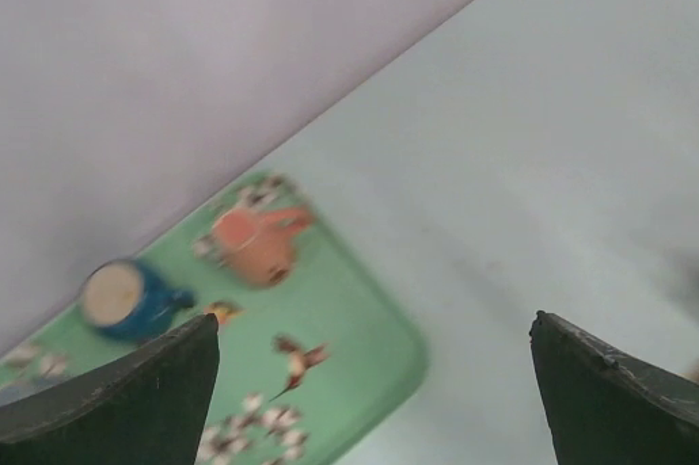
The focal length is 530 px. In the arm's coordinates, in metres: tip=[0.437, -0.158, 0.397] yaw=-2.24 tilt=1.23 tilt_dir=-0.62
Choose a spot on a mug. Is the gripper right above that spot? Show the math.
Mug: pixel (255, 239)
Where the gripper would land: (441, 417)
Offset right in the picture ≈ -0.160 m
Offset up in the picture ≈ 0.155 m
Picture right, in the arm's axes = (cos(yaw), sin(yaw)) = (cos(-2.24), sin(-2.24)) = (-0.620, -0.784)
Picture up, in the arm's axes = (-sin(yaw), cos(yaw)) = (0.784, -0.620)
Move = offset right × picture right + offset up × picture up = -0.160 × (-0.620, -0.784) + 0.155 × (0.784, -0.620) = (0.221, 0.029) m
Target = tip + move = (0.437, -0.158) + (0.221, 0.029) = (0.658, -0.129) m
Length of the move = √(0.221² + 0.029²) = 0.223 m
Lined up (within 0.02 m)? 0.223 ≥ 0.02, so no
